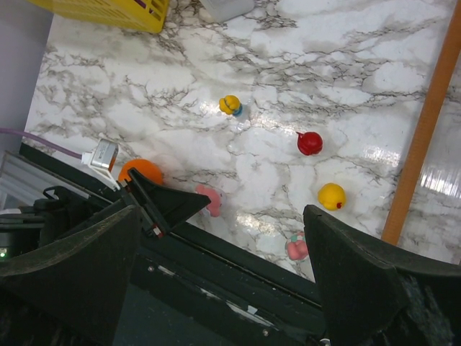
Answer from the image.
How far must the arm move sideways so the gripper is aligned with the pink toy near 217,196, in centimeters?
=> Left by 1.9 centimeters
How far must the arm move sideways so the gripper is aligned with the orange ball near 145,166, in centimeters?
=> Left by 14.5 centimeters
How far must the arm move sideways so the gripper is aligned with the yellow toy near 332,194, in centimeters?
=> Right by 14.5 centimeters
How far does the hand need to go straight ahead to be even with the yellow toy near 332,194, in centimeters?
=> 14.7 centimeters
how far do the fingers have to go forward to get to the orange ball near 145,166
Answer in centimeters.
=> 25.1 centimeters
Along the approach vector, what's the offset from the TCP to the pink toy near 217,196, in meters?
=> 0.211 meters
